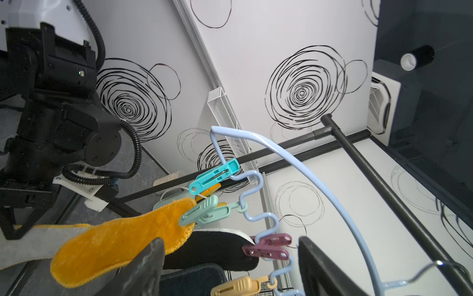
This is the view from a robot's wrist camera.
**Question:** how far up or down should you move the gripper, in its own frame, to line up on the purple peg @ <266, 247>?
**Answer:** Move the gripper 12.8 cm down.

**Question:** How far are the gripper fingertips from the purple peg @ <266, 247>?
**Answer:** About 15.9 cm from the purple peg @ <266, 247>.

